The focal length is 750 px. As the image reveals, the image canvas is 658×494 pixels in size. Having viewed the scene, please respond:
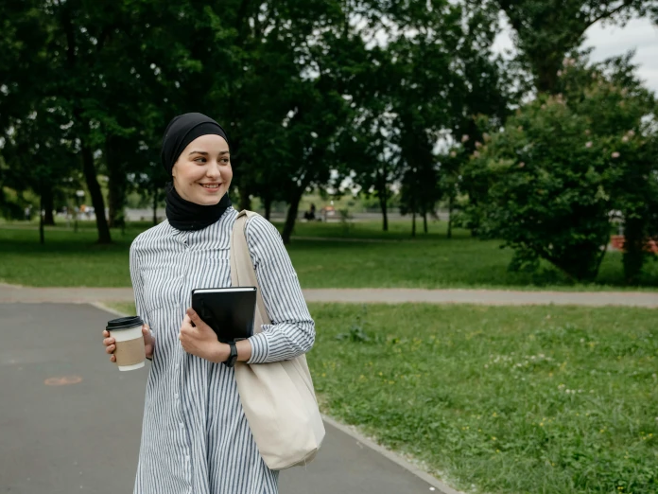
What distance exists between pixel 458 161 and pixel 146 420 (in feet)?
49.0

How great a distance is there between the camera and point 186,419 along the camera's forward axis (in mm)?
2277

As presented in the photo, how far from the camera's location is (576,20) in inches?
1032

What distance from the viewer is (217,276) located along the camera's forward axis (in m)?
2.27

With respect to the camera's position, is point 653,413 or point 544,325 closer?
point 653,413

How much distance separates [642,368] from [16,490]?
18.6 ft

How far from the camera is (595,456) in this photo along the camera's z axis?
469cm

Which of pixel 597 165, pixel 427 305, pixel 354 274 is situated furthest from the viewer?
pixel 354 274

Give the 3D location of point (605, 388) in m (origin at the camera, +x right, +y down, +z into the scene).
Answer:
(2.39, 1.22, 6.48)

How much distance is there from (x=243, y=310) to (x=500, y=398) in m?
4.42

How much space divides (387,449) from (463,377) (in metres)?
2.07

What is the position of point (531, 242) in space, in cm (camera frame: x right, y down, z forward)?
(421, -9, 1559)

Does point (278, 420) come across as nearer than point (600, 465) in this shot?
Yes

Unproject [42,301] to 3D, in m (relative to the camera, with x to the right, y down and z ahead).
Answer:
(-4.85, 0.92, 12.59)

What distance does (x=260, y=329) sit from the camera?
7.34ft

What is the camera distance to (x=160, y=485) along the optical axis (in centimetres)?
236

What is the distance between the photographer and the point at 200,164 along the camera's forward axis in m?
2.28

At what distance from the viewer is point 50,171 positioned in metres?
26.2

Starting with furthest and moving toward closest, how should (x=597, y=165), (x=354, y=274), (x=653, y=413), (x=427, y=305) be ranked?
(x=354, y=274), (x=597, y=165), (x=427, y=305), (x=653, y=413)

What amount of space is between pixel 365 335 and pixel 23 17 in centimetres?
2171

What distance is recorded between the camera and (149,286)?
2420 millimetres

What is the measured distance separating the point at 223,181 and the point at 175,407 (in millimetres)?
709

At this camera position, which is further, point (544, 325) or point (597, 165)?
point (597, 165)
